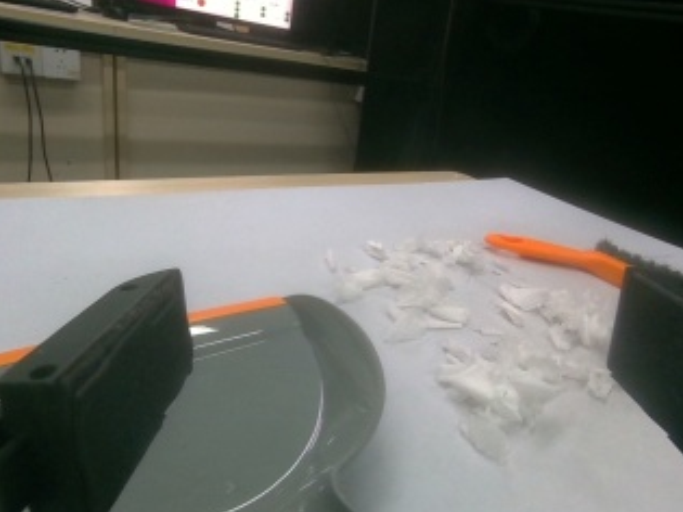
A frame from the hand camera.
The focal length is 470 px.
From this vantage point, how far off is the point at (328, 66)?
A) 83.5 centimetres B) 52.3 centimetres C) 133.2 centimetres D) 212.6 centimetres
C
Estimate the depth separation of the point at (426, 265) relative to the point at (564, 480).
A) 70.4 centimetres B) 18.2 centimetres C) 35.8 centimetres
B
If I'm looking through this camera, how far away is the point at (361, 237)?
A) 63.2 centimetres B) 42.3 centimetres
B
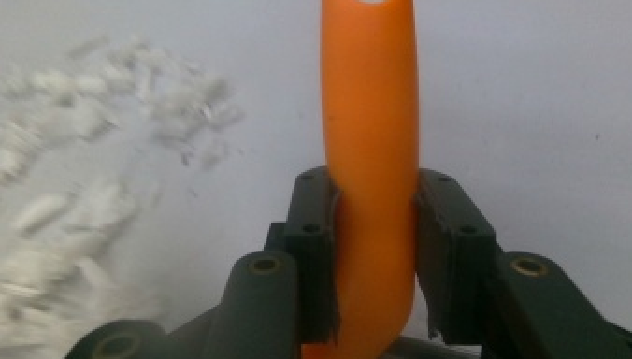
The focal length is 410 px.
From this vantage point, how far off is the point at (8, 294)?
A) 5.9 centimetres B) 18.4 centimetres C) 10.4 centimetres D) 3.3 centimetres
B
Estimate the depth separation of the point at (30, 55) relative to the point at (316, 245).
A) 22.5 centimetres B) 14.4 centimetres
A
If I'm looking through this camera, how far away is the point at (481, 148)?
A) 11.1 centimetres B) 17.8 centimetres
B
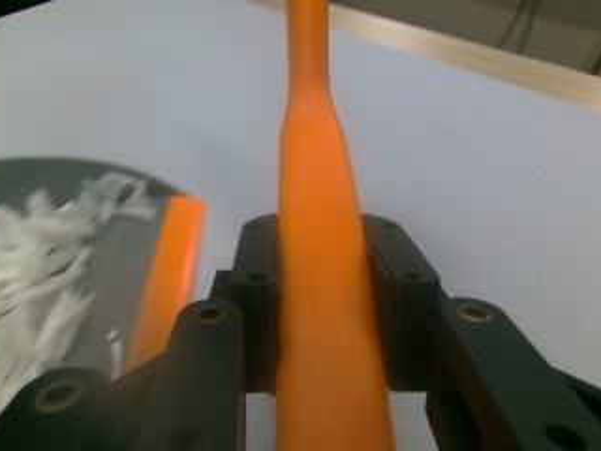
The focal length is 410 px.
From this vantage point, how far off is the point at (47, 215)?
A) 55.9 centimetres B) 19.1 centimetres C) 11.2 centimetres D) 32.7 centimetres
B
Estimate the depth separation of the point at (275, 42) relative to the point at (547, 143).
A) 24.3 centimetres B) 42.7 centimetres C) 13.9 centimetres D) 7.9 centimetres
D
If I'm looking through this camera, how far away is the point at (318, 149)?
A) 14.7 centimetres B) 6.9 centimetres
A
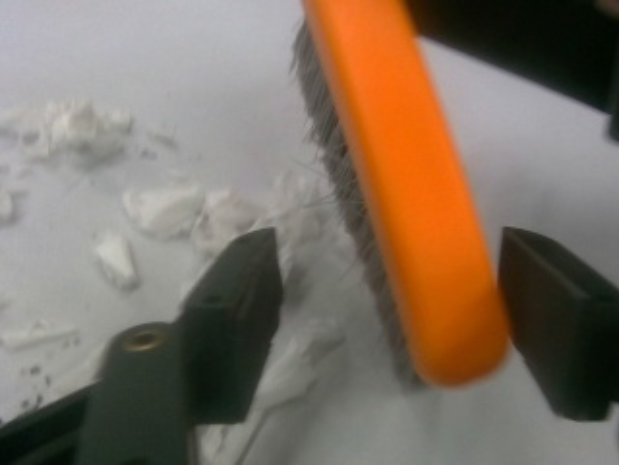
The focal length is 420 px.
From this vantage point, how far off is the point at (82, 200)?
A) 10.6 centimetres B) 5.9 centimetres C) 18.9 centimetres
C
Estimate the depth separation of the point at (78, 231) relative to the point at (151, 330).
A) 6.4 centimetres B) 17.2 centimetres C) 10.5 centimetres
C
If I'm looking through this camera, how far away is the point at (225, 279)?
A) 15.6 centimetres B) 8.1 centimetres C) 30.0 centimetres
B
